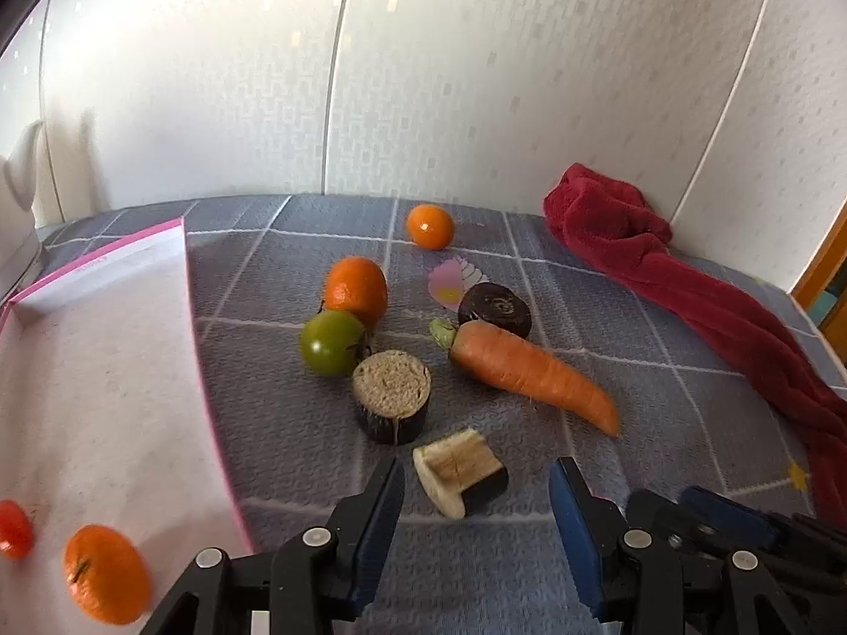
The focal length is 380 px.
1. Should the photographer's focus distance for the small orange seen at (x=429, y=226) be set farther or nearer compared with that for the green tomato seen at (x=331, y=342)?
farther
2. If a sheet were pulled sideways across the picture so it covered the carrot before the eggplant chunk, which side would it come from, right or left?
right
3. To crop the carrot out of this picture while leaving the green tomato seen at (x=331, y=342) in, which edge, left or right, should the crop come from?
right
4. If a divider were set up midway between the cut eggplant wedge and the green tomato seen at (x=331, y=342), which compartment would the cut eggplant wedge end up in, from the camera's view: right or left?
right
